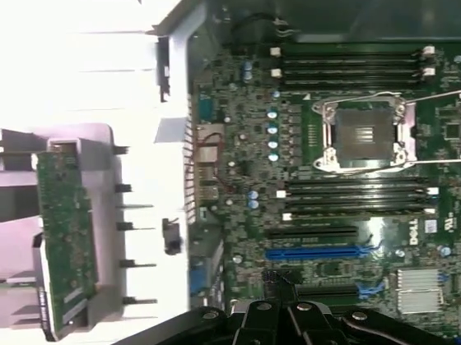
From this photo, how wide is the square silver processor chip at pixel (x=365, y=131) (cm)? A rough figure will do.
Something like 6 centimetres.
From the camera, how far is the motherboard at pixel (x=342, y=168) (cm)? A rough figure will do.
Somewhere near 32 centimetres.
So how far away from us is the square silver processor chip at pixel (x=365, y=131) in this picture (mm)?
320 millimetres.
